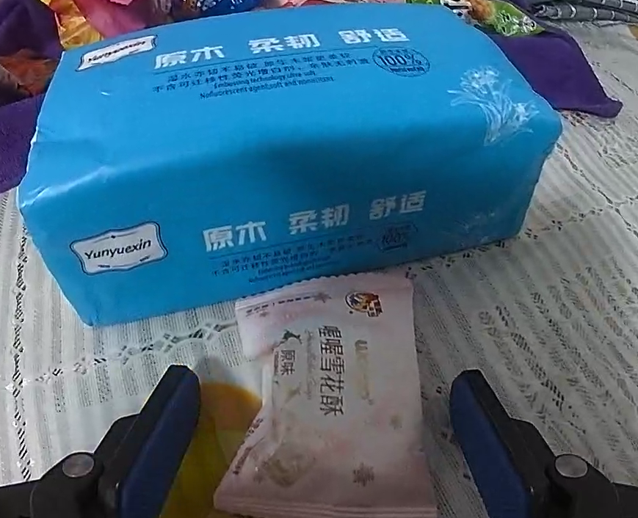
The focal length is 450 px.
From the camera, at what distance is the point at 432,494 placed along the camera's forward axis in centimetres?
9.7

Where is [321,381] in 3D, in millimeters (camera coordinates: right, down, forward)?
(0, 29, 103)

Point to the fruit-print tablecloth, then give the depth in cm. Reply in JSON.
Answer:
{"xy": [628, 264], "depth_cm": 15.1}

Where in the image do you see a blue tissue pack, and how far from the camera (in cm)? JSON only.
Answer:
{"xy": [290, 147], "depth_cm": 10.3}

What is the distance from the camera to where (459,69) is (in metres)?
0.119

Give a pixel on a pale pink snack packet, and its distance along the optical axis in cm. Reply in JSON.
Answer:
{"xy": [334, 447], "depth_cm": 9.5}

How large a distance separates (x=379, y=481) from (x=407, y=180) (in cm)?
7.7

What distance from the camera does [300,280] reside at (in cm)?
13.6

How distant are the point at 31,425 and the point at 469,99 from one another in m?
0.156

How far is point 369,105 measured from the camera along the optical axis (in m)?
0.107

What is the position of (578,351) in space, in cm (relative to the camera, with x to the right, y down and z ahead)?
(8.4, 3.0, 12.7)

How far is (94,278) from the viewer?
0.112 metres

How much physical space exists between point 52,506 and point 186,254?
73 millimetres

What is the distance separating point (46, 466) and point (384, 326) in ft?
0.341

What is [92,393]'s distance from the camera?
0.381 ft

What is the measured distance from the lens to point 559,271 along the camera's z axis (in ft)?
0.484

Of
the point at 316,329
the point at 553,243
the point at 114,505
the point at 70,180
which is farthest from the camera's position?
the point at 553,243

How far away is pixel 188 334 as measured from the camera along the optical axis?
5.10 inches

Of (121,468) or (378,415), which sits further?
(378,415)

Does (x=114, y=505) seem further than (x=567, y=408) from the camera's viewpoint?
No
